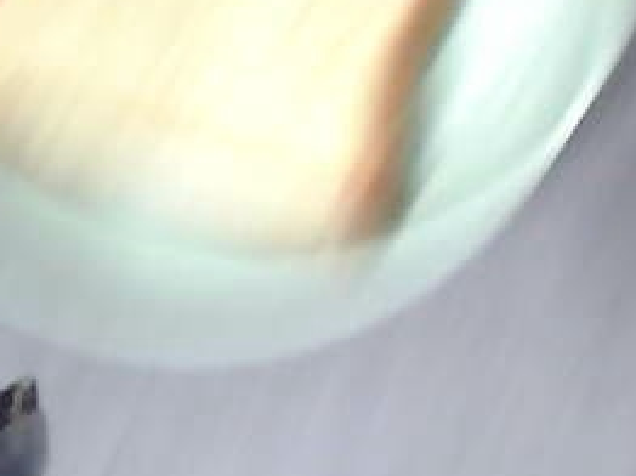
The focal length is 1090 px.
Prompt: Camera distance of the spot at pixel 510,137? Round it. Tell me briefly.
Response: Close to 25 cm.

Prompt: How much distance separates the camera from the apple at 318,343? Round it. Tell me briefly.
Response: I can't see the apple here.

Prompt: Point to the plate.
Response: 593,83

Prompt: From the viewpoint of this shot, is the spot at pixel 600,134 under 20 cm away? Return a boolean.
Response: false

